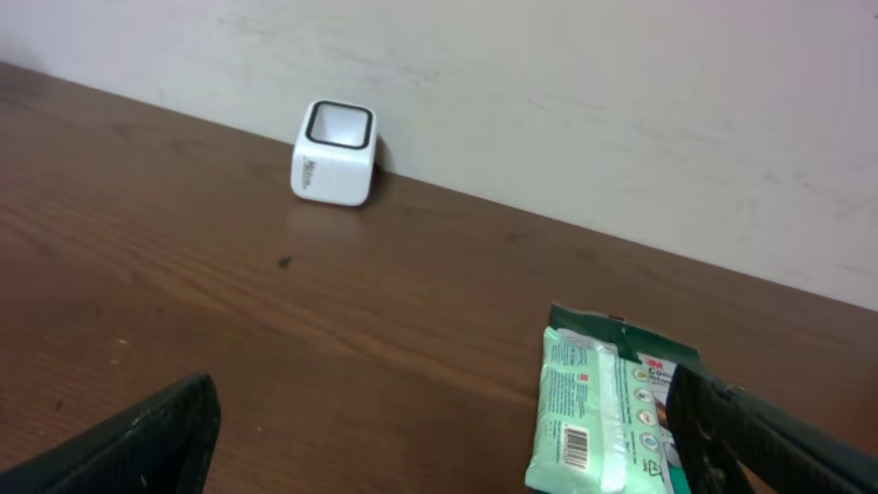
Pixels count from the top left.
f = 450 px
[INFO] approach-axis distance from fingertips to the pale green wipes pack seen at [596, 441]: 12.5 cm
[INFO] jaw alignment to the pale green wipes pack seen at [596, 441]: Right: 9.7 cm, then down: 14.9 cm
